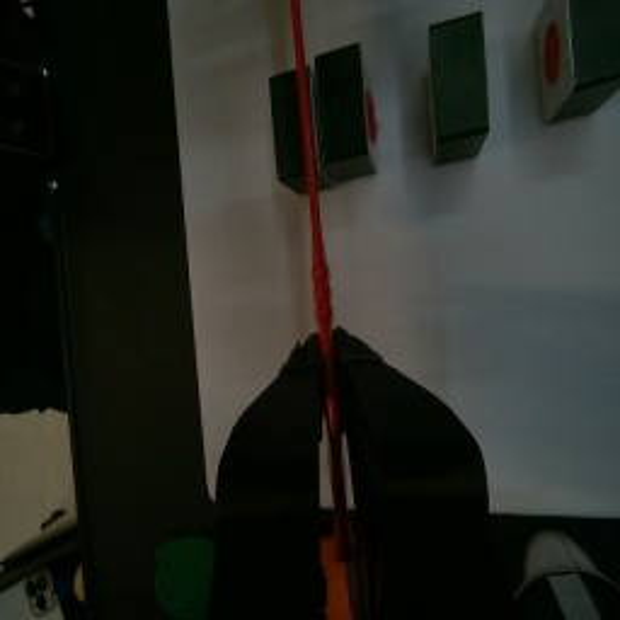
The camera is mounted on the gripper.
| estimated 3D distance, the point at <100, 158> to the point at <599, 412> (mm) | 299 |
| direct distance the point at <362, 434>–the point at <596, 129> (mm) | 163 |
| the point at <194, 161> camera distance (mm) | 224 |
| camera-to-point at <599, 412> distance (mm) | 174 |
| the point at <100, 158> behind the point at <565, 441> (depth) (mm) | 63 |
